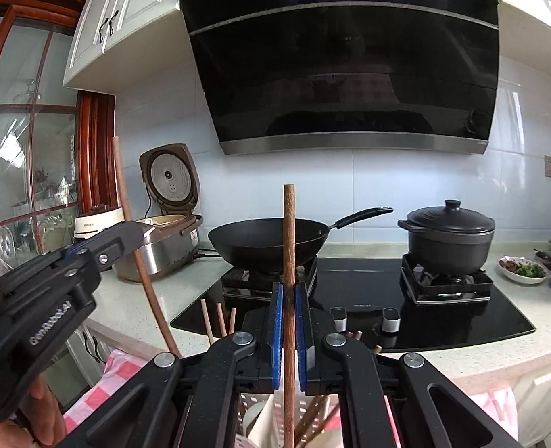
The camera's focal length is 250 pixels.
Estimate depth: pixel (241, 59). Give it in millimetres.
Roughly 593 millimetres.
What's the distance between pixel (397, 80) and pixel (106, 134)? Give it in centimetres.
About 133.0 centimetres, straight-line.
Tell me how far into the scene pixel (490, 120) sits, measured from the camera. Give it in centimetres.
Its depth is about 50.3 centimetres.
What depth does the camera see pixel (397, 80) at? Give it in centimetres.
Maybe 53.9 centimetres.
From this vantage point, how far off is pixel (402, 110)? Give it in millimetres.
594 millimetres from the camera.
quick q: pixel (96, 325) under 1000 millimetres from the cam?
Yes
